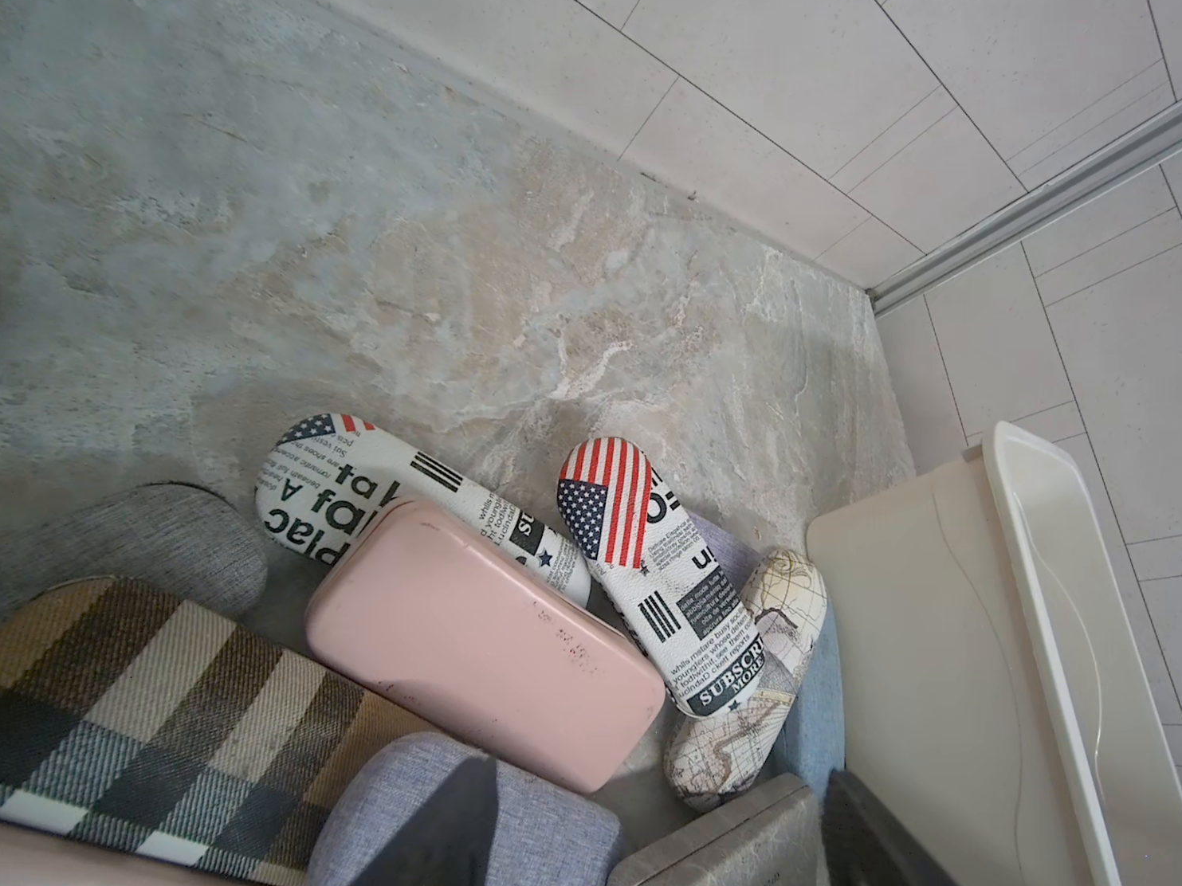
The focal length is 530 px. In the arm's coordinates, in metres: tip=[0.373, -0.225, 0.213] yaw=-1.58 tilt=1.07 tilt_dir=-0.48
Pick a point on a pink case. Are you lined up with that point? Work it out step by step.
Pink case: at (484, 631)
Where the gripper would land if lowered straight down: (423, 753)
Error right in the image ≈ 0.023 m
Error up in the image ≈ 0.042 m
Image right, in the arm's axes = (cos(yaw), sin(yaw)) = (cos(-1.58), sin(-1.58)) = (-0.009, -1.000)
Image up, in the arm's axes = (-sin(yaw), cos(yaw)) = (1.000, -0.009)
Move = error right × image right + error up × image up = 0.023 × (-0.009, -1.000) + 0.042 × (1.000, -0.009) = (0.042, -0.023) m
Target = tip + move = (0.373, -0.225) + (0.042, -0.023) = (0.415, -0.248) m
Length of the move = √(0.042² + (-0.023)²) = 0.048 m
Lined up (within 0.02 m)? 0.048 ≥ 0.02, so no
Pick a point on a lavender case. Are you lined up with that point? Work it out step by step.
Lavender case: at (552, 836)
Where the gripper would land if lowered straight down: (423, 753)
Error right in the image ≈ 0.057 m
Error up in the image ≈ -0.029 m
Image right, in the arm's axes = (cos(yaw), sin(yaw)) = (cos(-1.58), sin(-1.58)) = (-0.009, -1.000)
Image up, in the arm's axes = (-sin(yaw), cos(yaw)) = (1.000, -0.009)
Move = error right × image right + error up × image up = 0.057 × (-0.009, -1.000) + (-0.029) × (1.000, -0.009) = (-0.030, -0.057) m
Target = tip + move = (0.373, -0.225) + (-0.030, -0.057) = (0.343, -0.282) m
Length of the move = √((-0.030)² + (-0.057)²) = 0.064 m
Lined up (within 0.02 m)? 0.064 ≥ 0.02, so no
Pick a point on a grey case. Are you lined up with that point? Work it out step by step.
Grey case: at (724, 856)
Where the gripper would land if lowered straight down: (423, 753)
Error right in the image ≈ 0.158 m
Error up in the image ≈ -0.048 m
Image right, in the arm's axes = (cos(yaw), sin(yaw)) = (cos(-1.58), sin(-1.58)) = (-0.009, -1.000)
Image up, in the arm's axes = (-sin(yaw), cos(yaw)) = (1.000, -0.009)
Move = error right × image right + error up × image up = 0.158 × (-0.009, -1.000) + (-0.048) × (1.000, -0.009) = (-0.049, -0.158) m
Target = tip + move = (0.373, -0.225) + (-0.049, -0.158) = (0.324, -0.383) m
Length of the move = √((-0.049)² + (-0.158)²) = 0.165 m
Lined up (within 0.02 m)? 0.165 ≥ 0.02, so no
